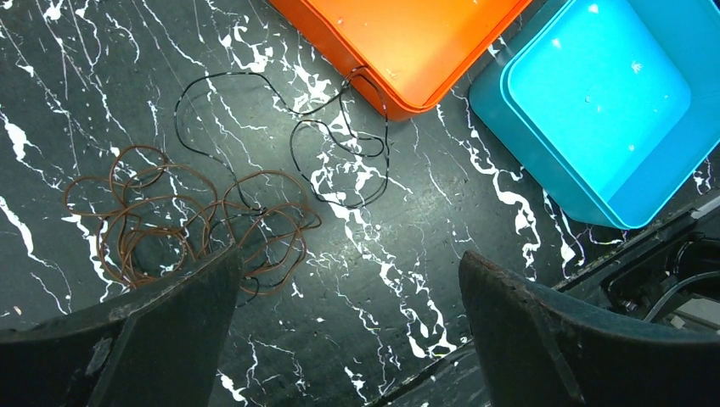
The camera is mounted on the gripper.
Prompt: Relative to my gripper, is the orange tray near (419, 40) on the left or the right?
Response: right

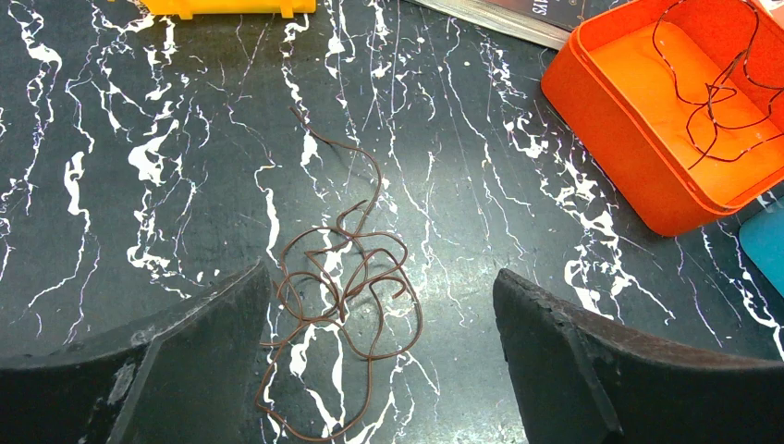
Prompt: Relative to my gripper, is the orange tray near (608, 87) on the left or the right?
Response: right

